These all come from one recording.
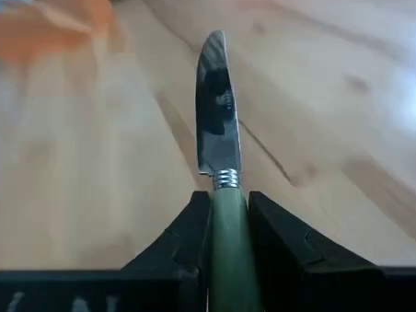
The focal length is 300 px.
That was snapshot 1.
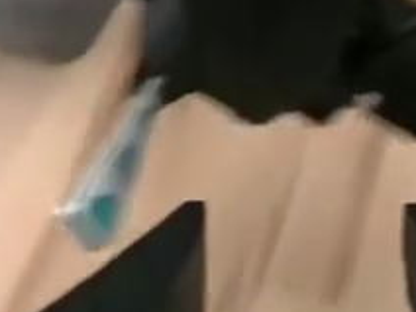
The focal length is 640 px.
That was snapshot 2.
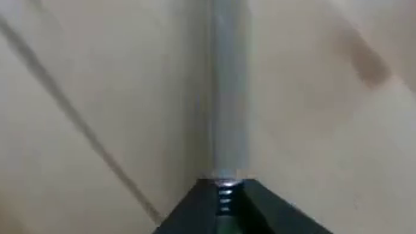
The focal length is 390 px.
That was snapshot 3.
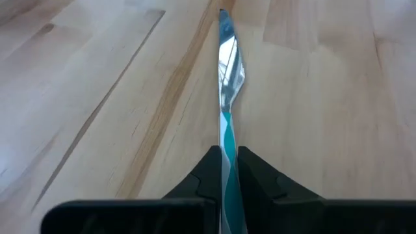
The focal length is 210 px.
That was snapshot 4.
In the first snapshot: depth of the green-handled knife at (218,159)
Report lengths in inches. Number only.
4.5
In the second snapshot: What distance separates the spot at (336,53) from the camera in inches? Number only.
6.4
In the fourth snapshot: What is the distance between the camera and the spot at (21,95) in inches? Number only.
4.7
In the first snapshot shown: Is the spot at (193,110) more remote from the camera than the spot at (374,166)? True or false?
true
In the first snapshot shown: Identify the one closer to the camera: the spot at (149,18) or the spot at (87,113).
spot at (87,113)
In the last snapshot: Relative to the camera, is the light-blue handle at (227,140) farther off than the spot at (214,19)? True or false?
false
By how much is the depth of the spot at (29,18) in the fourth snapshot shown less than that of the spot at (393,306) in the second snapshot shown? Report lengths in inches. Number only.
6.2
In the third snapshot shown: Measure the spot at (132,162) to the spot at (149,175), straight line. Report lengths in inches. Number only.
0.3
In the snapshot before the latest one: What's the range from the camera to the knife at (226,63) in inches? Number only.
5.0
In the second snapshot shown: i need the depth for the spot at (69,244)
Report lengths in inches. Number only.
14.6
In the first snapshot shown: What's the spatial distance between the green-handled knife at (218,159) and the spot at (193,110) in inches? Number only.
4.6
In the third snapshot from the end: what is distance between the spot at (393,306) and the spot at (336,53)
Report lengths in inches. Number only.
7.6
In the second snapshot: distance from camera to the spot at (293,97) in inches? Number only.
6.4
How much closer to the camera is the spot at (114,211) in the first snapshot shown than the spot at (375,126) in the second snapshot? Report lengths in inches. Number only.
7.6
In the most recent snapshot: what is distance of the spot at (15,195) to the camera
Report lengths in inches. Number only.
3.6
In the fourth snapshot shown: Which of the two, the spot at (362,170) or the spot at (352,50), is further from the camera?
spot at (352,50)
